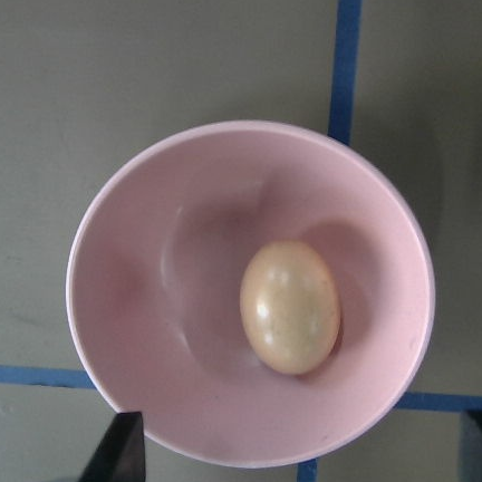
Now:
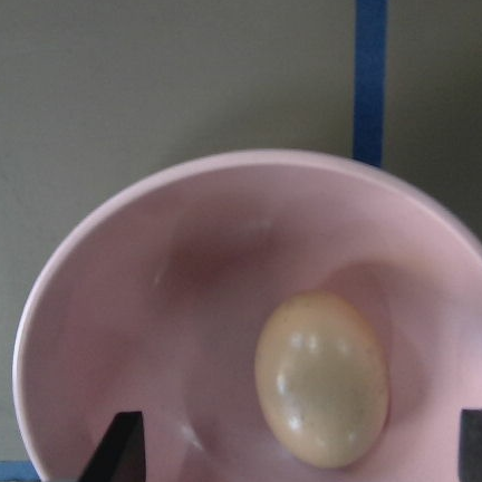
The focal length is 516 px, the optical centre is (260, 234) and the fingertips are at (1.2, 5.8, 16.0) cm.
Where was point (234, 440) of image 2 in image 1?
[220, 349]
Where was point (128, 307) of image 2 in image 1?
[150, 240]
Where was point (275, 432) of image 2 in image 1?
[251, 343]
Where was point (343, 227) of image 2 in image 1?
[316, 191]
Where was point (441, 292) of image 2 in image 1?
[382, 248]
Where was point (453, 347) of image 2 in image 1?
[389, 294]
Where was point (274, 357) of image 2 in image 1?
[255, 286]
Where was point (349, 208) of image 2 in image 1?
[322, 176]
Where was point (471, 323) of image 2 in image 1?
[403, 275]
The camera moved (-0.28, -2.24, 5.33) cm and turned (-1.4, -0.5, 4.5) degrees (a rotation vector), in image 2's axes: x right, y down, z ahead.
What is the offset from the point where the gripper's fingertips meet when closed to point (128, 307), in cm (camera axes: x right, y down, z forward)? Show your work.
Same point in image 1: (150, 240)
Lens distortion: small
Corrected for the turn = (150, 240) rotated by (1.4, 0.5, -4.5) degrees = (155, 236)
Disparity in y = 236 - 307 = -71 px
Pixels from centre = 236 - 234 = 2 px
Depth = (focal length * move down - pixels from centre * move ahead) / disparity = (516 * (-2.24) - 2 * 5.33) / (-71) = (-1155.84 - 10.66) / (-71) = -1166.5 / (-71) = 16.4 cm
Right of the camera = (x - centre x) * depth / focal length = (128 - 260) * 16.4 / 516 = -4.2 cm
Down from the camera = (y - centre y) * depth / focal length = (307 - 234) * 16.4 / 516 = 2.3 cm
From the fingertips = (right, down, depth) - fingertips = (-4.2, 2.3, 16.4) - (1.2, 5.8, 16.0) = (-5.4, -3.5, 0.4) cm
If I closed now, would that point be between the fingertips? no
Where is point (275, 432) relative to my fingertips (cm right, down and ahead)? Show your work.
Same point in image 1: (251, 343)
Lens distortion: small
Corrected for the turn = (251, 343) rotated by (1.4, 0.5, -4.5) degrees = (264, 330)
Disparity in y = 330 - 432 = -102 px
Pixels from centre = 330 - 234 = 96 px
Depth = (focal length * move down - pixels from centre * move ahead) / disparity = (516 * (-2.24) - 96 * 5.33) / (-102) = (-1155.84 - 511.68) / (-102) = -1667.52 / (-102) = 16.3 cm
Right of the camera = (x - centre x) * depth / focal length = (275 - 260) * 16.3 / 516 = 0.5 cm
Down from the camera = (y - centre y) * depth / focal length = (432 - 234) * 16.3 / 516 = 6.3 cm
From the fingertips = (right, down, depth) - fingertips = (0.5, 6.3, 16.3) - (1.2, 5.8, 16.0) = (-0.7, 0.5, 0.3) cm
If I closed now, would that point be between the fingertips? yes
